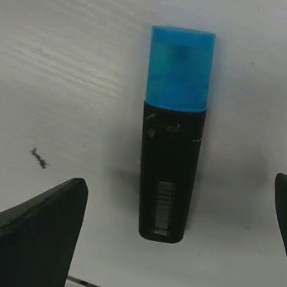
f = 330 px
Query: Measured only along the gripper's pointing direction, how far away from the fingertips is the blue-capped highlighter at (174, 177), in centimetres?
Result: about 0.5 centimetres
